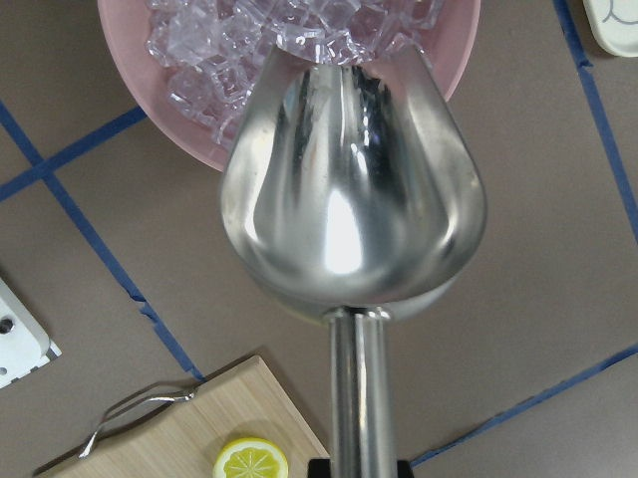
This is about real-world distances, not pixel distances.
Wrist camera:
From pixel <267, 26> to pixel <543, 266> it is 30.3 centimeters.
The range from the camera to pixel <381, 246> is 12.4 centimeters.
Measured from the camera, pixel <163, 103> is 26.9 centimeters away.
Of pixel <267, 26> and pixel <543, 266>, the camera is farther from pixel <543, 266>.
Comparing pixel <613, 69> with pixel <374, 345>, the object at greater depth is pixel <613, 69>.
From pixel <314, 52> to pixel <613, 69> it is 25.0 centimeters.
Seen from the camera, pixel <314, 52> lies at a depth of 28.3 centimeters.
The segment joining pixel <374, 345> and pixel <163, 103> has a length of 21.2 centimeters.
